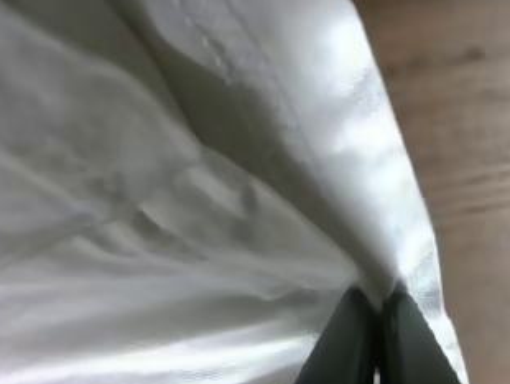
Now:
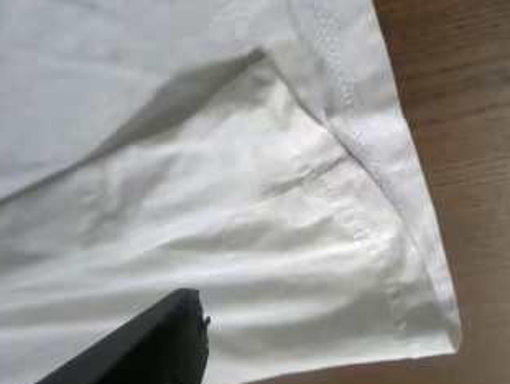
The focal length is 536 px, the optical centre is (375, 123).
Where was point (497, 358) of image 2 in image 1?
out of view
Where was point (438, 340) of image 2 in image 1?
out of view
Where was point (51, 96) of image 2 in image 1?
out of view
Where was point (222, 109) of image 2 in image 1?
out of view
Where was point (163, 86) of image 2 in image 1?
out of view
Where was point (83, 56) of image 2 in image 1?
out of view
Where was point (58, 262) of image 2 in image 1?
out of view
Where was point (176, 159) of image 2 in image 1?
out of view
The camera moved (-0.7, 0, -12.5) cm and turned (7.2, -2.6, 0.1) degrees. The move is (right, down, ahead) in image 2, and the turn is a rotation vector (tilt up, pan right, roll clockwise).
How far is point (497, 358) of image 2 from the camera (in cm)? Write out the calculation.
In image 1: out of view, so can't triangulate
Depth by eye ≈ 25.2 cm
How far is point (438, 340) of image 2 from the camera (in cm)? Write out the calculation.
In image 1: out of view, so can't triangulate
Depth by eye ≈ 24.6 cm
